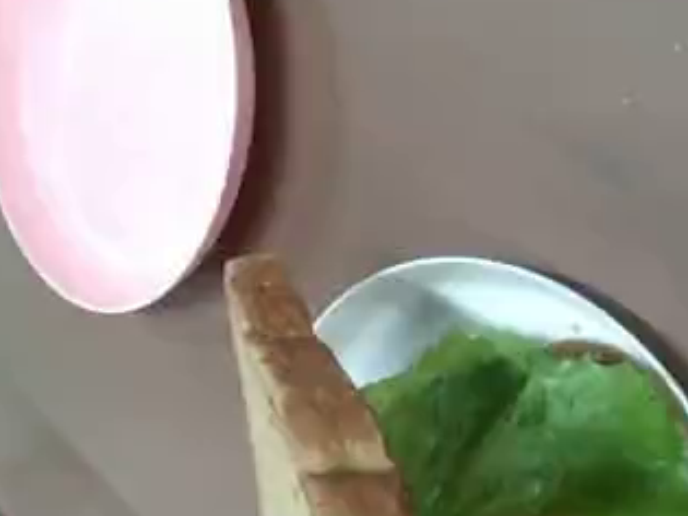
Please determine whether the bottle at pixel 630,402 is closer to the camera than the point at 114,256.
There isn't a bottle in this view.

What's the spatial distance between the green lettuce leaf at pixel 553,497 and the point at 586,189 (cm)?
approx 9.4 cm

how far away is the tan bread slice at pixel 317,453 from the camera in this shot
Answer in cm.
I'd estimate 13.7 cm.

